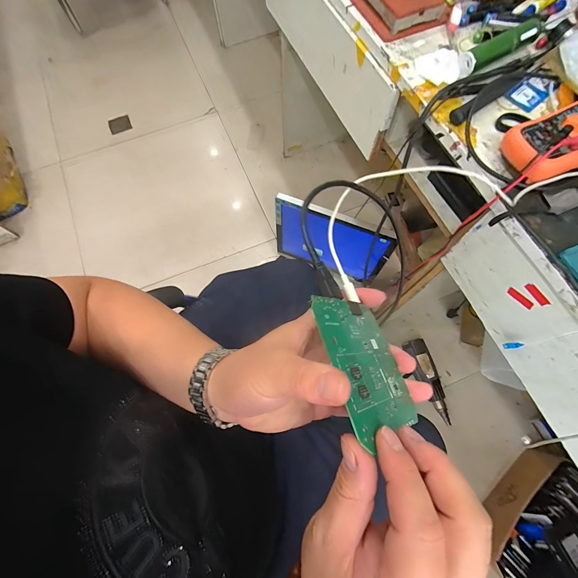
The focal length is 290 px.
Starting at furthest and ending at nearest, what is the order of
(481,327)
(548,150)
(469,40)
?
(481,327) → (469,40) → (548,150)

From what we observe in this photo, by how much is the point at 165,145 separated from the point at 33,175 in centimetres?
64.3

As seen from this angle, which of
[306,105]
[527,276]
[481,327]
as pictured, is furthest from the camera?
[306,105]

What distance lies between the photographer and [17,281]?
274mm

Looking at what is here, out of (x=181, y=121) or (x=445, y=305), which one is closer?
(x=445, y=305)

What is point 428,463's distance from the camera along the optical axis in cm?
15.4

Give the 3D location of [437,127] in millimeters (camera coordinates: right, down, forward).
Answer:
(229, -249, 462)

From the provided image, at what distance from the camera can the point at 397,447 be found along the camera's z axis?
0.154 m

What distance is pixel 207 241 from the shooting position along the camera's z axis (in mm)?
1260

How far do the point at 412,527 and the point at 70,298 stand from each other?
14.03 inches

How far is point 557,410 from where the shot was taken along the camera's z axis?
445mm

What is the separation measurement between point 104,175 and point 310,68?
1276mm

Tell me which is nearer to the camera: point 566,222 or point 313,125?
point 566,222

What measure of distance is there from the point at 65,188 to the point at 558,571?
231.4 cm

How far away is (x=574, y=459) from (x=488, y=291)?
0.307 m

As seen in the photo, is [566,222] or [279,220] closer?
[566,222]

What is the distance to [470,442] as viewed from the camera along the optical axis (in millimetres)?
1068

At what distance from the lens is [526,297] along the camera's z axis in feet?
1.406

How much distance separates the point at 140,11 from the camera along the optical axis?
1.947 m

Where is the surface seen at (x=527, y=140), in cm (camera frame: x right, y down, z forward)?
(30.6, -19.1, 38.6)

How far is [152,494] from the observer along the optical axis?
208 millimetres

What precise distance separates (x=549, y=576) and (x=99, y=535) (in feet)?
3.639

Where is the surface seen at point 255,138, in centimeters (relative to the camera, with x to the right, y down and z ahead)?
(-17.8, -78.8, 154.3)
